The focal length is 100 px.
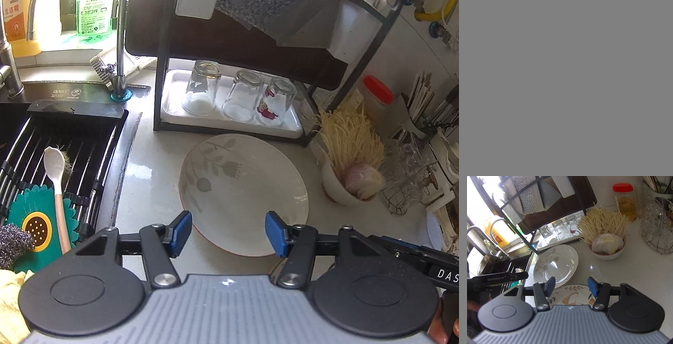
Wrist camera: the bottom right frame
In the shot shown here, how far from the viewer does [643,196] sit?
0.257 meters

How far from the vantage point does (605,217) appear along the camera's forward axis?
256 mm

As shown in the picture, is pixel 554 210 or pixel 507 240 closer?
pixel 554 210

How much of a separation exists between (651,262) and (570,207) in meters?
0.361

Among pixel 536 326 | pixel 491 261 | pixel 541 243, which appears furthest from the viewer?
pixel 491 261

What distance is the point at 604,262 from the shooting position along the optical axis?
294 mm

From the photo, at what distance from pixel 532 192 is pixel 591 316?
0.338 m

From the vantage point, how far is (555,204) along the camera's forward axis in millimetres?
347

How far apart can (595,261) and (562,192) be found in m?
0.249

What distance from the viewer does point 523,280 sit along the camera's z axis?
392mm

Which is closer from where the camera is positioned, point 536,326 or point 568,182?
point 536,326

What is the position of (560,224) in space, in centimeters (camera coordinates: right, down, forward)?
(-5.1, -13.9, 40.8)

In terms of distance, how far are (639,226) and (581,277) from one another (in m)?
0.327

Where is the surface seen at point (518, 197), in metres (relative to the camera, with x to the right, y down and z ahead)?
(-0.181, -0.200, 0.243)

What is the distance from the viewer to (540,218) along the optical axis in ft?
1.323

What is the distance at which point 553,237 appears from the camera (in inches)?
18.08

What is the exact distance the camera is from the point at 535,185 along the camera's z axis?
22.1cm

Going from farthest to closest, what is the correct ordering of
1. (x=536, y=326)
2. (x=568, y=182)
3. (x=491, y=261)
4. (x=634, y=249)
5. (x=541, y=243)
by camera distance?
(x=491, y=261), (x=541, y=243), (x=634, y=249), (x=568, y=182), (x=536, y=326)

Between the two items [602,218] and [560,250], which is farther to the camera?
[560,250]

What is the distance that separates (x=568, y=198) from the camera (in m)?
0.320

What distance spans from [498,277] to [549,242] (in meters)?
0.335

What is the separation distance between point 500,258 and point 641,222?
930mm

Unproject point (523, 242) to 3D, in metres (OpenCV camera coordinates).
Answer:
(-0.325, -0.092, 0.586)
